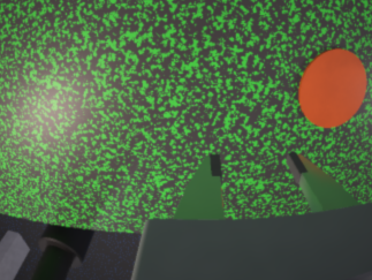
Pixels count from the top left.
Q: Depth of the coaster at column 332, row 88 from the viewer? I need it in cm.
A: 23.2 centimeters
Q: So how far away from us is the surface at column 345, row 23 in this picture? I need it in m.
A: 0.200 meters
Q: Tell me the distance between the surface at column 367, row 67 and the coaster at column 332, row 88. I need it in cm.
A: 6.0 centimeters
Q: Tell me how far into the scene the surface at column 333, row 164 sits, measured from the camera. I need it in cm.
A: 28.6 centimeters
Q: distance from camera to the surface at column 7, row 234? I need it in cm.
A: 151.0 centimeters
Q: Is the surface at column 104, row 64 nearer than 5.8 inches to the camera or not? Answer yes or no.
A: No
